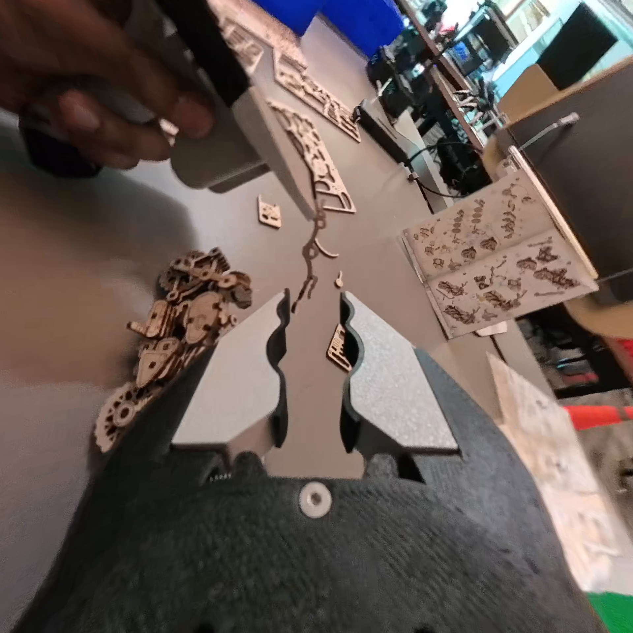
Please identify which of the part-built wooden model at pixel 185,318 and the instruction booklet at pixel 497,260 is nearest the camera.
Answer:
part-built wooden model
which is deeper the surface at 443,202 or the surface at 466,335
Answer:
surface at 443,202
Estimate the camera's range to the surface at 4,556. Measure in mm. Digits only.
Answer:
99
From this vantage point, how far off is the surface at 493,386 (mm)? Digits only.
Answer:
390
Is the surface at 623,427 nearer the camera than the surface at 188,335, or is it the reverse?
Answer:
surface at 188,335
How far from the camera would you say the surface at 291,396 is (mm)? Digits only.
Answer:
194
